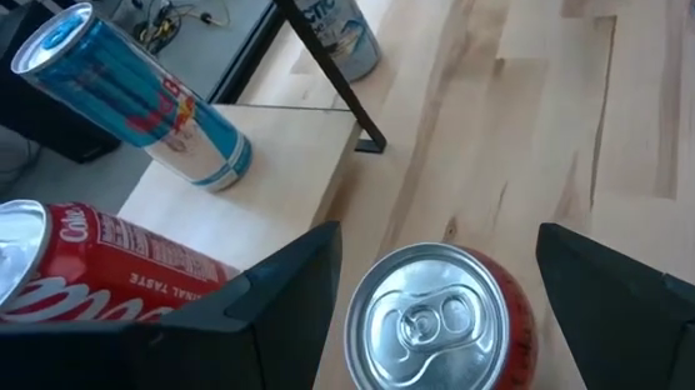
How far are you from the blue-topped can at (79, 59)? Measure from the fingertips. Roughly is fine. Approx. 22 cm
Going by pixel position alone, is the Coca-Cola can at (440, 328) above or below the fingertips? Below
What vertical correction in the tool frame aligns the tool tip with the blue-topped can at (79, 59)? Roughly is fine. 4 cm up
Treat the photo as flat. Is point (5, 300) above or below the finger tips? Below
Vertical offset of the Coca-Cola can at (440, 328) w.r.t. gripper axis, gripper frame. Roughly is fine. 3 cm down
